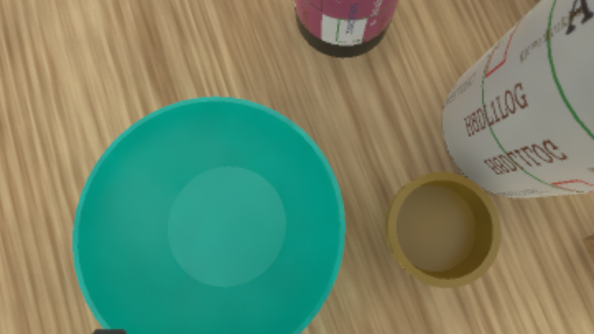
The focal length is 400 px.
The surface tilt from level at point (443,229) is 0°.
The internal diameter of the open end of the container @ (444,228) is 3.9 centimeters.
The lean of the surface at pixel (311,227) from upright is 43°.
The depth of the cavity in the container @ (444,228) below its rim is 1.5 centimeters.
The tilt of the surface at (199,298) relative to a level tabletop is 42°.
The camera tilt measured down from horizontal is 83°.
